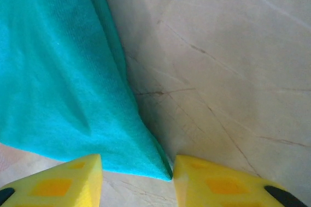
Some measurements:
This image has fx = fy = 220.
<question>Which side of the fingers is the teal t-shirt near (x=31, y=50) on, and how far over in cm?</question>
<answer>4.8 left</answer>
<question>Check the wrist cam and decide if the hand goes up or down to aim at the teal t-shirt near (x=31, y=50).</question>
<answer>up</answer>
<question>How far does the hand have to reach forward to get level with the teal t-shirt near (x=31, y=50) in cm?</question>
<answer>2.6</answer>
